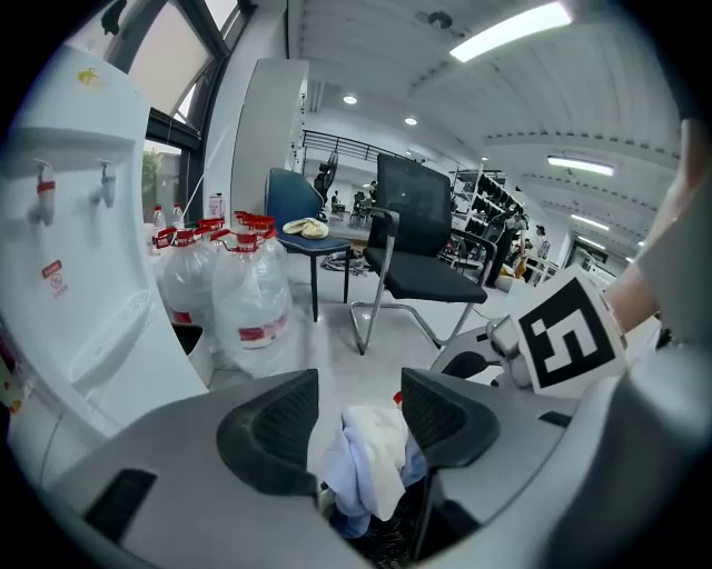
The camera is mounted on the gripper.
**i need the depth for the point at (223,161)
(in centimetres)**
The depth is 86.1 centimetres.

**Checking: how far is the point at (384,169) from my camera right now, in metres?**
Looks like 0.773 metres.

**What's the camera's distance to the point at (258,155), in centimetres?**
Depth: 95.1 centimetres.

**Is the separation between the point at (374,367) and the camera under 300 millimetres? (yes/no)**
No.

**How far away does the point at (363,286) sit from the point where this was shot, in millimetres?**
It's 1491 millimetres away.

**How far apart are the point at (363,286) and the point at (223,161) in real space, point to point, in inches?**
Just about 59.8 inches.

